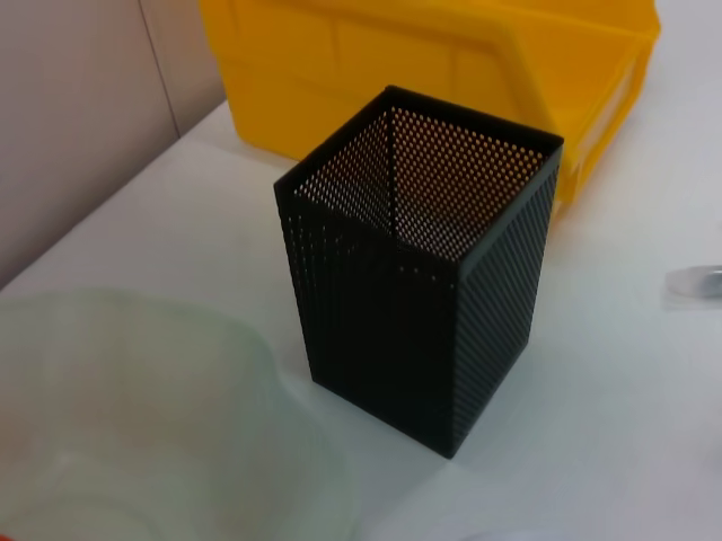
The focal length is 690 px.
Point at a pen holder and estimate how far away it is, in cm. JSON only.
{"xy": [424, 283], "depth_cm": 20.9}
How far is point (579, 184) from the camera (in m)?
0.326
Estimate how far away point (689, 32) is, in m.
0.487
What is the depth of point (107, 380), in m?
0.283
